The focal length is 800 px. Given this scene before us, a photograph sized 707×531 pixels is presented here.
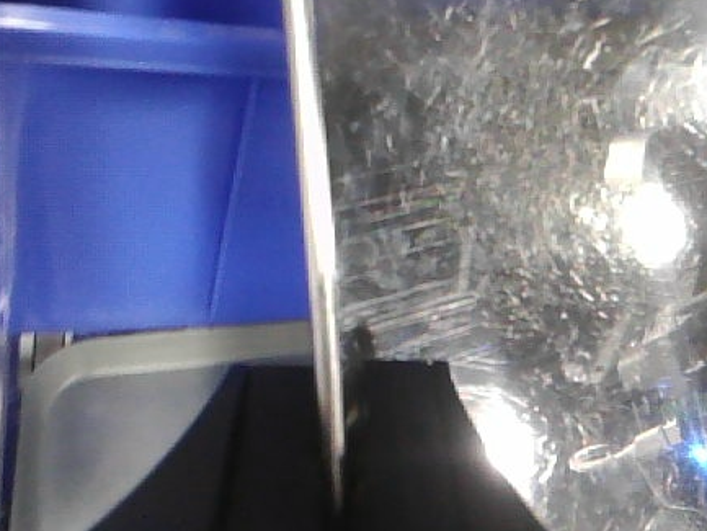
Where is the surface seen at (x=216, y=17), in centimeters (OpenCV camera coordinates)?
(-11.6, -20.9, 65.9)

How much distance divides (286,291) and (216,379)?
0.065m

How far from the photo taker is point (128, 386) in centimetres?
41.1

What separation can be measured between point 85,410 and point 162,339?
49 millimetres

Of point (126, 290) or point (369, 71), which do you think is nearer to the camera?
point (369, 71)

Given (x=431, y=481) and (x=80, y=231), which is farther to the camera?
(x=80, y=231)

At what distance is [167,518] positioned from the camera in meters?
0.081

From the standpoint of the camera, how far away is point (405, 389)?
0.107 m

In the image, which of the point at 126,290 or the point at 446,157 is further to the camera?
the point at 126,290

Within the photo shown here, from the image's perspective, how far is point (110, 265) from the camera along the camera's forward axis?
0.368 meters

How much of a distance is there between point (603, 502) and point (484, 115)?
0.302 feet

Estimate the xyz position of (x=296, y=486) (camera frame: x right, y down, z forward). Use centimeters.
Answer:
(-0.6, 2.4, 9.1)

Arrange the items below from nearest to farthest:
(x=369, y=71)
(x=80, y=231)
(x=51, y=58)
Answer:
(x=369, y=71), (x=51, y=58), (x=80, y=231)

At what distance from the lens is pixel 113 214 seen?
345 millimetres

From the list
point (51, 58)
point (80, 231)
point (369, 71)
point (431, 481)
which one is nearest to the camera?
point (431, 481)

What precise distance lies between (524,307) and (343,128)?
5.8 cm

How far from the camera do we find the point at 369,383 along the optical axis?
0.357 ft

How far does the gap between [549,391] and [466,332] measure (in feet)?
0.085

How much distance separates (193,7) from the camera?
648 mm

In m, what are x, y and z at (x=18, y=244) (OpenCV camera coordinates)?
(-0.145, -0.009, 0.347)

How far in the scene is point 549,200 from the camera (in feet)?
0.606

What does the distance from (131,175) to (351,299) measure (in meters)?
0.198

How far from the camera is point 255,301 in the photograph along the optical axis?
1.360 feet
